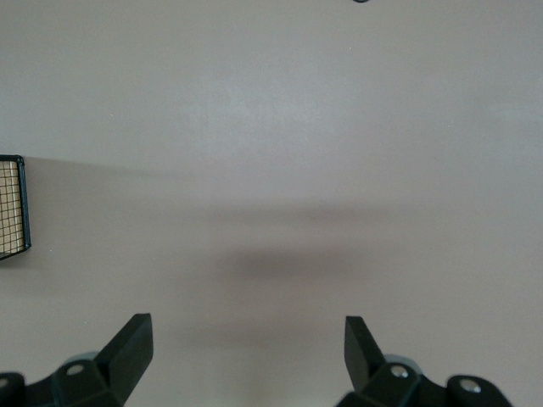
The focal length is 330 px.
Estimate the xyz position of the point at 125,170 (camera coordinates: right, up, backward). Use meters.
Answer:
(-0.243, 0.056, -0.536)

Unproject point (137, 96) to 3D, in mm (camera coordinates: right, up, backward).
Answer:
(-216, 173, -519)

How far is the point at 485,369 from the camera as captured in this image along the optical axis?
583 millimetres

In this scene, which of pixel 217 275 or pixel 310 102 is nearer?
pixel 310 102

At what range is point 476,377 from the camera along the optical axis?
10.0cm

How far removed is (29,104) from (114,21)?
0.630 feet

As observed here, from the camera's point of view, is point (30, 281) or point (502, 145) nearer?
point (502, 145)

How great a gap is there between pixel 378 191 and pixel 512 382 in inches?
16.96

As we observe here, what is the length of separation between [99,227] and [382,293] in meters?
0.49

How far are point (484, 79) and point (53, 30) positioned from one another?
2.230 ft

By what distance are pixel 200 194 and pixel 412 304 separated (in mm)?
409

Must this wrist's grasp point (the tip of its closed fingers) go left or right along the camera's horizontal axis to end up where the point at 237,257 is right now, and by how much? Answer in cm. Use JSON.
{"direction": "left", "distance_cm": 4.9}

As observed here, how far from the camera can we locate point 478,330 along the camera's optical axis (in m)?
0.57

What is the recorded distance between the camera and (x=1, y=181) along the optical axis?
50.2 centimetres

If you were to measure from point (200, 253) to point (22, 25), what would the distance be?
17.74 inches

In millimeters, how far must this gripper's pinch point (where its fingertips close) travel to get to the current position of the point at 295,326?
439

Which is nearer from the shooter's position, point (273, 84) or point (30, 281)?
point (273, 84)

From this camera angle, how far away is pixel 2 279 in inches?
22.11

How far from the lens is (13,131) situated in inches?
20.76

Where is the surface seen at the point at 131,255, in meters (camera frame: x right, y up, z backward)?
(-0.242, -0.086, -0.556)

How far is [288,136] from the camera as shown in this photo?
528 millimetres

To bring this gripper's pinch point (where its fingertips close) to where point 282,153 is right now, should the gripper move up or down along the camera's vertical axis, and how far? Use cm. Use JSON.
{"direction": "up", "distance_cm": 14.3}

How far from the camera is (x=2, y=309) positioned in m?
0.57

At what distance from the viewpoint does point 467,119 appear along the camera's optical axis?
0.52 metres

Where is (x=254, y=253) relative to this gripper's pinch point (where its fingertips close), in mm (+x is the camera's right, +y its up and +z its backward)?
(-21, -23, -391)
